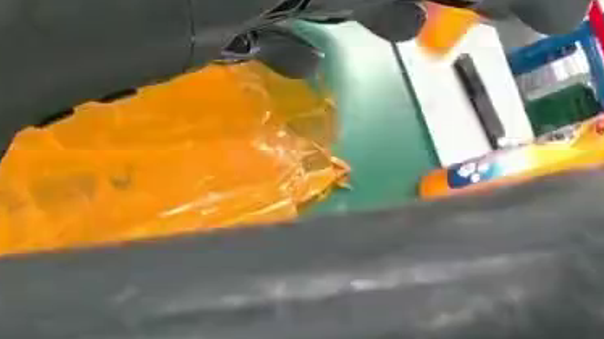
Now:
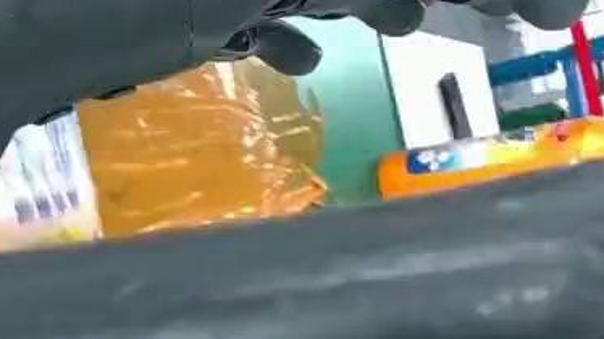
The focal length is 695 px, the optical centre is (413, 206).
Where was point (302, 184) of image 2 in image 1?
[321, 166]
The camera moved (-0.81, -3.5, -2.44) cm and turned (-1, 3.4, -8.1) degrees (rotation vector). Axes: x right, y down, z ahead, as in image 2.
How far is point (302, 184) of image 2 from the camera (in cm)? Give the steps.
Match in image 1: (321, 166)
Lens distortion: small
Without the rotation = (321, 166) rotated by (1, -3.4, 8.1) degrees = (286, 138)
Disparity in y = 138 - 184 = -46 px
Pixels from centre = 138 - 206 = -68 px
Depth = (focal length * move down - pixels from centre * move ahead) / disparity = (695 * (-3.5) - (-68) * (-2.44)) / (-46) = (-2432.5 - 165.92) / (-46) = -2598.42 / (-46) = 56.5 cm
